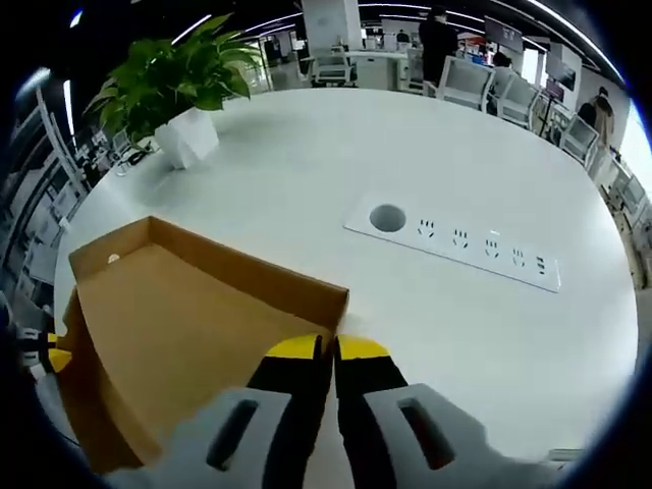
dist the white power strip at (458, 245) to the surface at (162, 133), in metres? Reply in plain English. -> From the white power strip at (458, 245) to the surface at (162, 133) it is 0.537 m.
If I'm looking through this camera, how far away is the white power strip at (458, 245), in metres? Reply in plain English. -> From the lens, the white power strip at (458, 245) is about 0.203 m away.
From the camera's point of view, is the surface at (162, 133) more than 0.1 m away? -> yes
Say which is nearer to the lens: the surface at (341, 253) or the surface at (235, 260). Reply in plain English. -> Depth-wise, of the surface at (341, 253) and the surface at (235, 260), the nearer is the surface at (235, 260).
